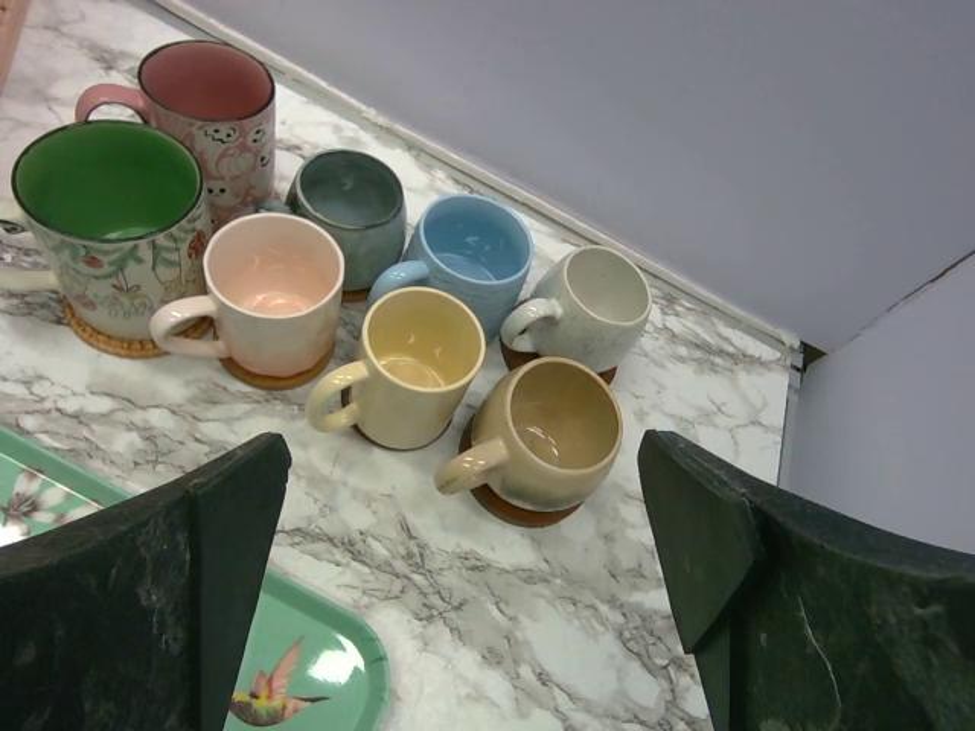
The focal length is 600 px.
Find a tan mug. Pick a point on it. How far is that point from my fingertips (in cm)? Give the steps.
Where the fingertips would meet: at (462, 442), depth ≈ 14.9 cm
Tan mug: at (546, 434), depth ≈ 46.7 cm
Ahead = object depth - fingertip depth = 46.7 - 14.9 = 31.8 cm
Right of the fingertips ≈ 5.0 cm
Down from the fingertips ≈ 3.3 cm
Total distance = sqrt(ahead^2 + right^2 + down^2) = sqrt(31.8^2 + 5.0^2 + 3.3^2) = 32.4 cm
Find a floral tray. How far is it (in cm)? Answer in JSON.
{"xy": [316, 666], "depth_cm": 36.8}
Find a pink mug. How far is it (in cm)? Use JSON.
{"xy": [204, 92], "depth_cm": 43.9}
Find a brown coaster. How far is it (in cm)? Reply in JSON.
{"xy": [127, 349], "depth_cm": 42.6}
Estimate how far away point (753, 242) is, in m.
0.598
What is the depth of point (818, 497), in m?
0.555
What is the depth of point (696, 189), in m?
0.578
